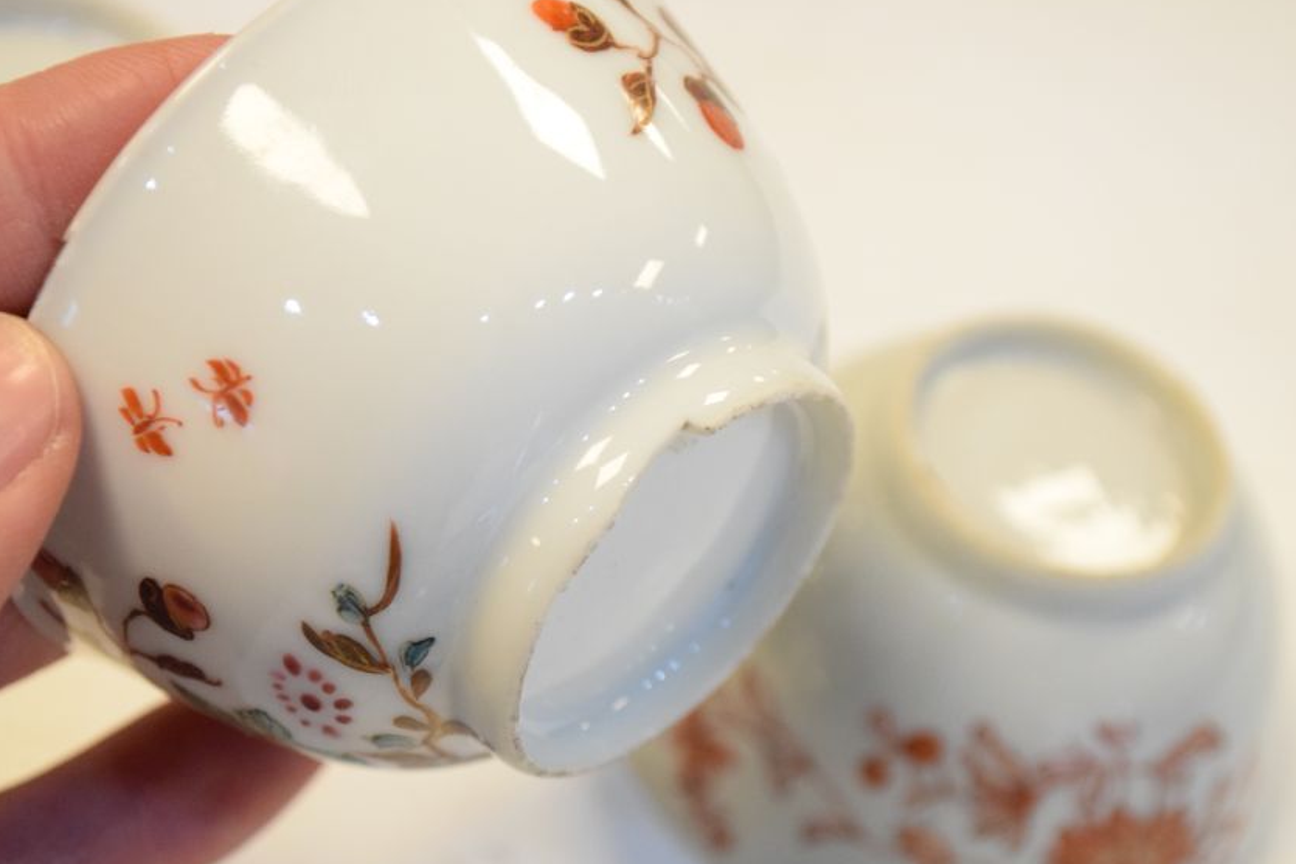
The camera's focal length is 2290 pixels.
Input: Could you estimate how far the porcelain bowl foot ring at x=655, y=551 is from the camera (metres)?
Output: about 0.167 m
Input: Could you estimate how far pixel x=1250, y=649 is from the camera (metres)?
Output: about 0.198 m
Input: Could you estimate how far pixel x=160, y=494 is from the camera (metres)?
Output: about 0.148 m
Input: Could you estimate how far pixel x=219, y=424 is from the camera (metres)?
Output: about 0.146 m
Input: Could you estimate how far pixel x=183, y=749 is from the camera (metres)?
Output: about 0.211 m
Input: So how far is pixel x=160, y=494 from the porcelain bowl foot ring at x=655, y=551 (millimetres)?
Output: about 37 mm
